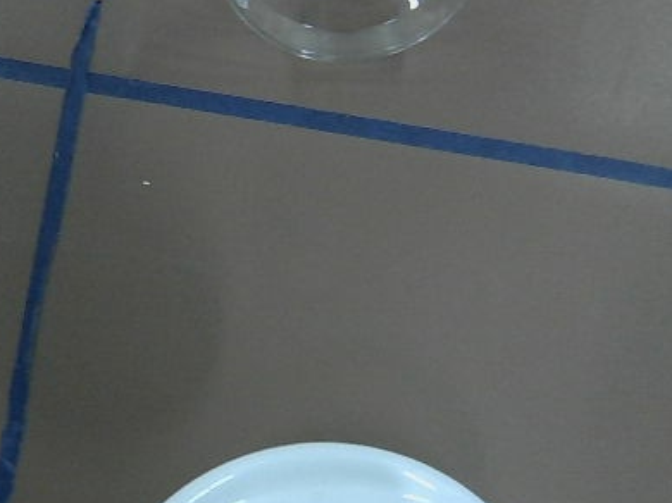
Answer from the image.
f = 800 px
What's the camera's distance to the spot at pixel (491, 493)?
36.2 cm

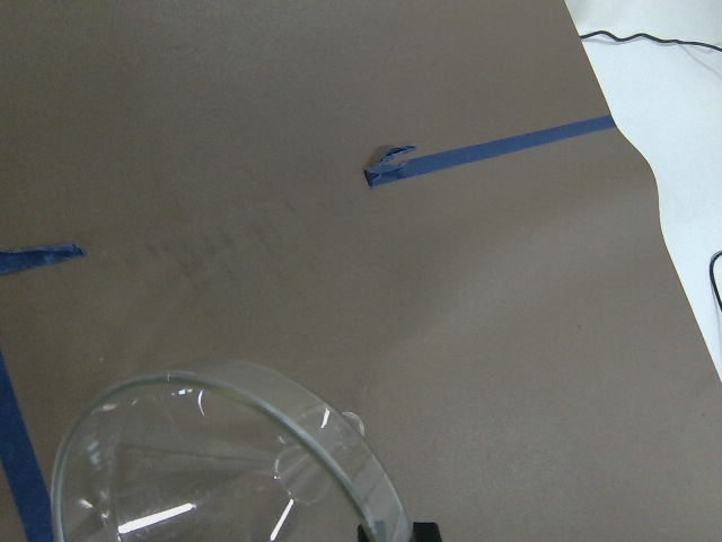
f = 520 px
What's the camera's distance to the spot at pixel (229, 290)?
22.9 cm

